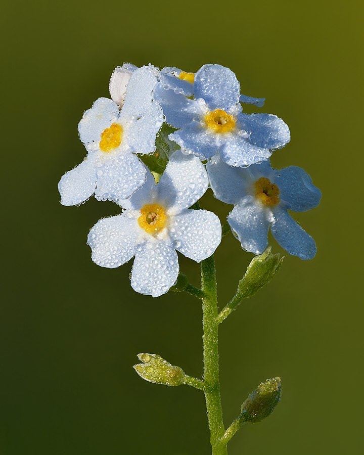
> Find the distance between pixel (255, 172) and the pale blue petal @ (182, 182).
The distance from pixel (255, 172) to the pale blue petal @ (182, 182) is 0.2in.
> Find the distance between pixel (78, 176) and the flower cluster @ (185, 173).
The distance from pixel (78, 176) to the flower cluster @ (185, 173) is 0.3in.
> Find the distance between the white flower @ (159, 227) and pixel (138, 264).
The distance from the white flower @ (159, 227) to pixel (138, 264) is 0.1in.
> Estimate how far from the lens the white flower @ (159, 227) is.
From the viewpoint of this photo, the white flower @ (159, 227) is 2.3in away.
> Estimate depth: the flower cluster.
Along the camera's viewing axis, the flower cluster is 2.2in out.
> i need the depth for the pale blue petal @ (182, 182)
The camera sees the pale blue petal @ (182, 182) at a depth of 2.2in.
